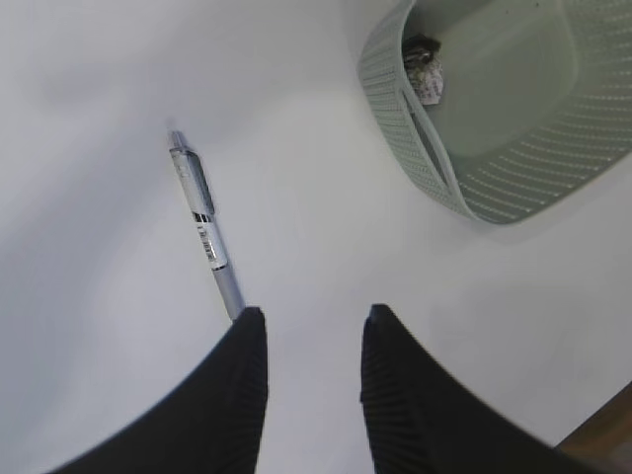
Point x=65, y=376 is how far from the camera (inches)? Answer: 12.5 inches.
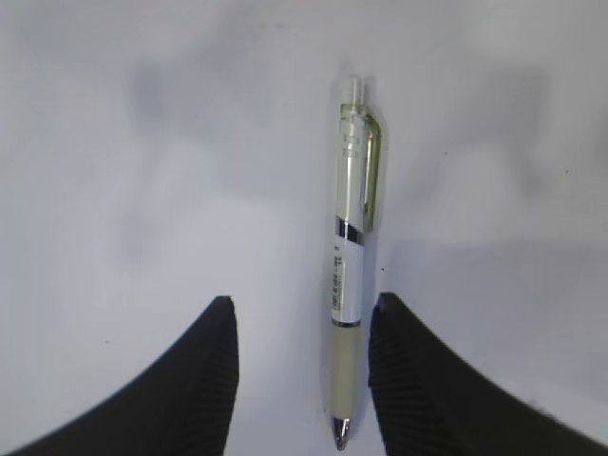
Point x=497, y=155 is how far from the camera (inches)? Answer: 7.1 inches.
